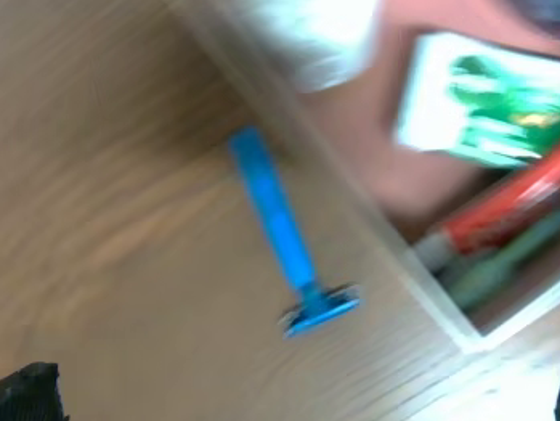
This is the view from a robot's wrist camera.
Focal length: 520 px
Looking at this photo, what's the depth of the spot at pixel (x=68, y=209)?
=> 31.5 cm
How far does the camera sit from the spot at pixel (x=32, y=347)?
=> 31.5 cm
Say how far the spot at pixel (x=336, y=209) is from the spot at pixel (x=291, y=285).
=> 4.8 cm
